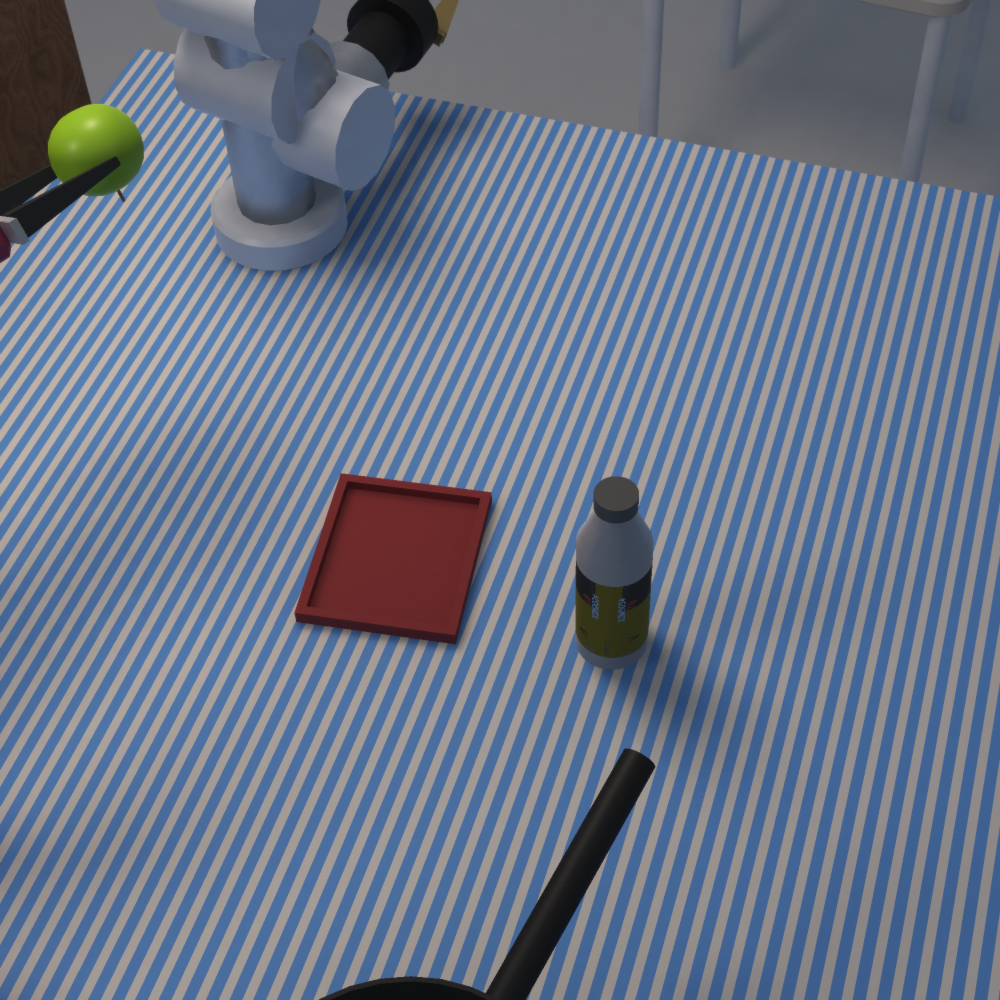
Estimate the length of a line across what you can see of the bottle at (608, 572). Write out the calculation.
Physical size ≈ 5.1 cm
Edges: (576, 572), (651, 573)
Size in the image = √((651 - 576)² + (573 - 572)²) = 75 px
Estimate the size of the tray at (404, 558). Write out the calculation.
Physical size ≈ 12.2 cm
Edges: (316, 546), (474, 568)
Size in the image = √((474 - 316)² + (568 - 546)²) = 160 px
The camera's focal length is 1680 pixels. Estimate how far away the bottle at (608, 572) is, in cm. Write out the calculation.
Depth = focal length × physical size / size in the image = 1680 × 5.1 / 75 = 114.2 cm
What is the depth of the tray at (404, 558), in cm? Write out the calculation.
Depth = focal length × physical size / size in the image = 1680 × 12.2 / 160 = 128.1 cm
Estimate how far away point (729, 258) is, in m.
1.494
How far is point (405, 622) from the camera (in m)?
1.235
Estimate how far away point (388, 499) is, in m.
1.323
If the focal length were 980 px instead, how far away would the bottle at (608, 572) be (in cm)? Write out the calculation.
Depth = focal length × physical size / size in the image = 980 × 5.1 / 75 = 66.6 cm
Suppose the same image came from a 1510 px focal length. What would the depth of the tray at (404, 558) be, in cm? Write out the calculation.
Depth = focal length × physical size / size in the image = 1510 × 12.2 / 160 = 115.1 cm
